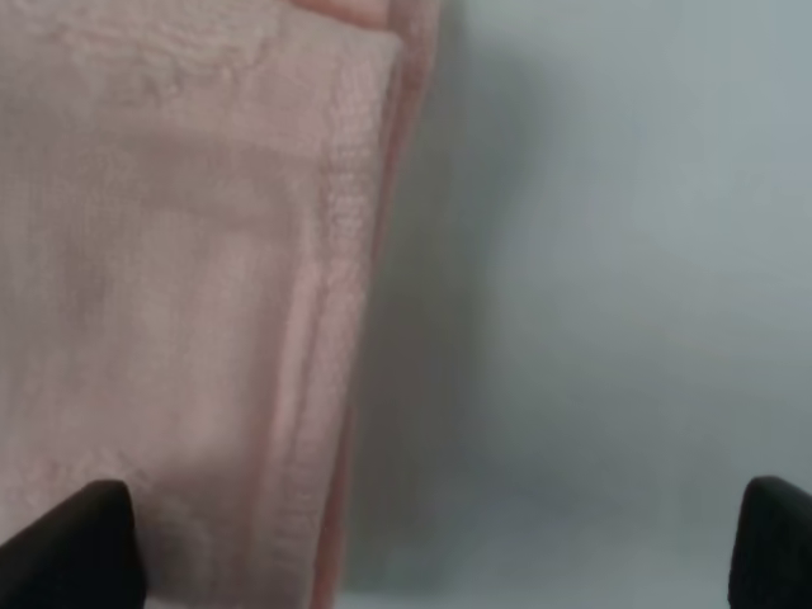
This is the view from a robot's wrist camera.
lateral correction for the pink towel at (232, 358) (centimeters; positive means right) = -3.1
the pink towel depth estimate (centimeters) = 12.5
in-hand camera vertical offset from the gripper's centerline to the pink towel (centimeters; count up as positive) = +1.8
